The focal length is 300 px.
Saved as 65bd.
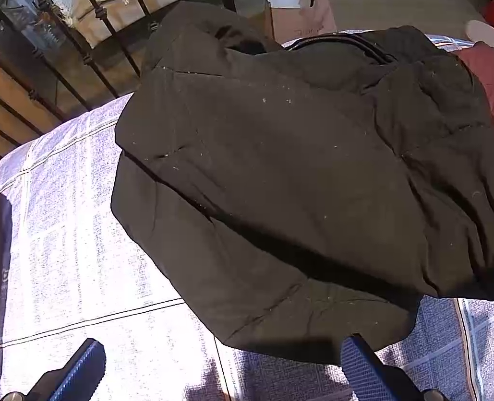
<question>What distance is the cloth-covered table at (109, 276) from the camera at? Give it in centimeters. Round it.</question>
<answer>36 centimetres.</answer>
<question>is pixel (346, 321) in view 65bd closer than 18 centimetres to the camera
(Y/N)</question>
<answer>N.</answer>
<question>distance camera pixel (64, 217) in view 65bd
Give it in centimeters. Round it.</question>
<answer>42 centimetres.</answer>
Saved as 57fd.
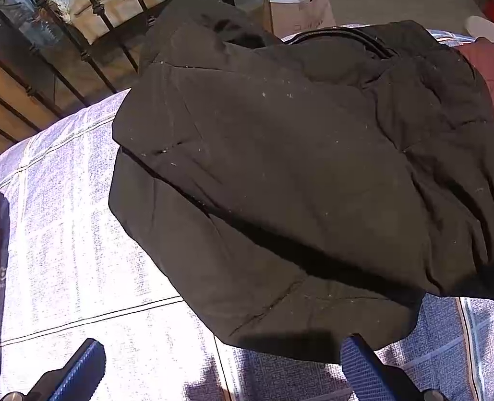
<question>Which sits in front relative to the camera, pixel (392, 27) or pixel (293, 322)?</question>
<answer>Pixel (293, 322).</answer>
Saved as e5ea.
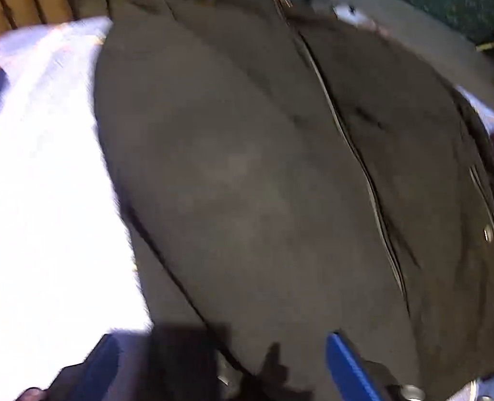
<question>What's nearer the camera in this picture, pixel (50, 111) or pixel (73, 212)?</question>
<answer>Pixel (73, 212).</answer>
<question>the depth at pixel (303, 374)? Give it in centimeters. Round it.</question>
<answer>13 centimetres.</answer>
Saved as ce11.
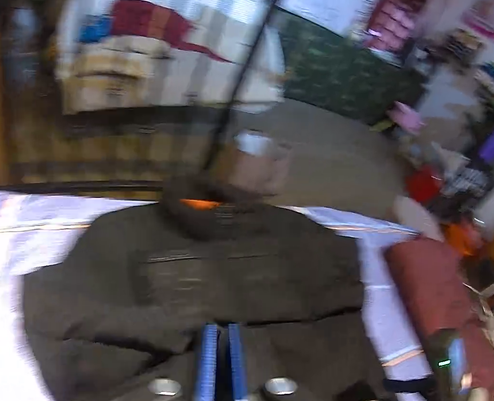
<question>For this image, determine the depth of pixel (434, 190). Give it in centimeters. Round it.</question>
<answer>205 centimetres.</answer>
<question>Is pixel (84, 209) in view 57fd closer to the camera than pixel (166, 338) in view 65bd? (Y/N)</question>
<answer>N.</answer>
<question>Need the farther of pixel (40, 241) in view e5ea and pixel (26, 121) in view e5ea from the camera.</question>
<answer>Pixel (26, 121) in view e5ea.</answer>
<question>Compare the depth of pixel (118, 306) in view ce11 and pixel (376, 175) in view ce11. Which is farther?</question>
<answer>Pixel (376, 175) in view ce11.</answer>
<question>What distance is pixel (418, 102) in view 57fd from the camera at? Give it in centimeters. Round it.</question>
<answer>32 centimetres.</answer>
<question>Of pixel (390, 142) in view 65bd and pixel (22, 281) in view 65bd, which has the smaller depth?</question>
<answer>Pixel (390, 142) in view 65bd.</answer>
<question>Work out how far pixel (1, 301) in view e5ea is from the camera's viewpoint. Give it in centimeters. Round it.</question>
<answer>13 centimetres.</answer>
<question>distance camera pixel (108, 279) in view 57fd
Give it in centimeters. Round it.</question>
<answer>36 centimetres.</answer>
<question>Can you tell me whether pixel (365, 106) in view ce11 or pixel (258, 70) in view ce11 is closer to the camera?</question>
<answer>Pixel (258, 70) in view ce11.</answer>
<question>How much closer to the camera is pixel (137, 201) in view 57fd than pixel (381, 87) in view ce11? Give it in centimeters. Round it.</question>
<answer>240 centimetres.</answer>
